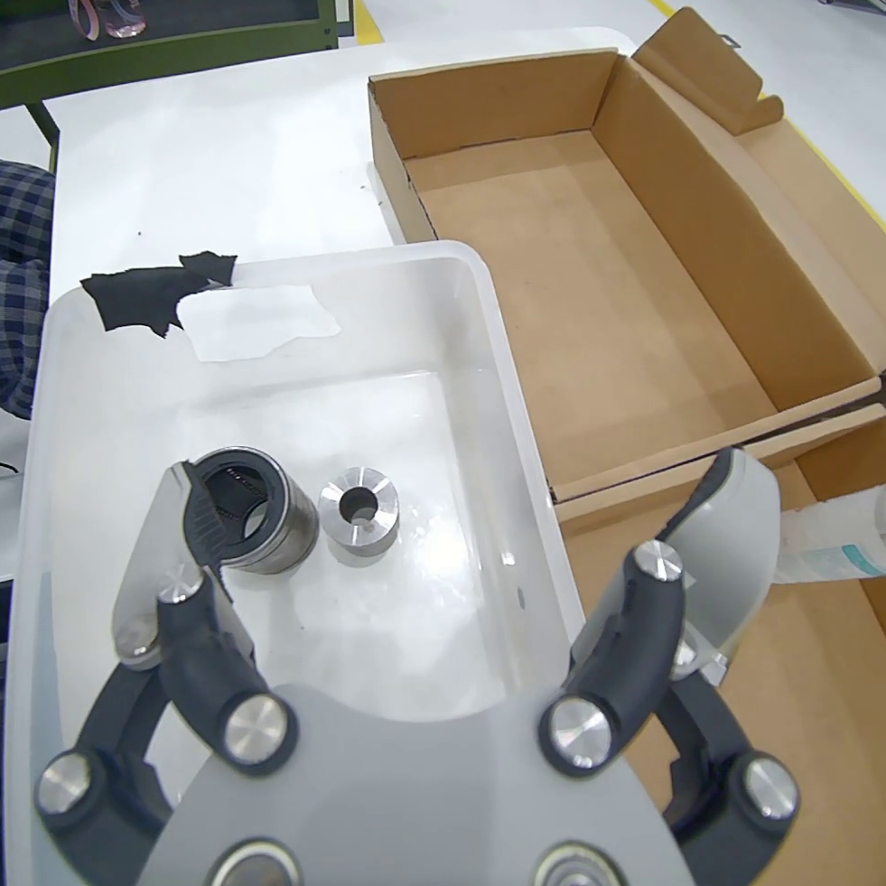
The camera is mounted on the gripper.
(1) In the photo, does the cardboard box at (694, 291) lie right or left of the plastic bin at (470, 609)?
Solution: right
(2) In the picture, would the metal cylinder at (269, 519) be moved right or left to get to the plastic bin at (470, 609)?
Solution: right
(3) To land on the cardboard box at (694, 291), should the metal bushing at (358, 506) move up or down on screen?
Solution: up
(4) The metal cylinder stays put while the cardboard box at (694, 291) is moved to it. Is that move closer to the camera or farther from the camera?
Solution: closer
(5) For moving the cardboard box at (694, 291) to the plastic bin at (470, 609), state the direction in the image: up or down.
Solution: down
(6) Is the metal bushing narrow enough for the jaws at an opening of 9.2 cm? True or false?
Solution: true
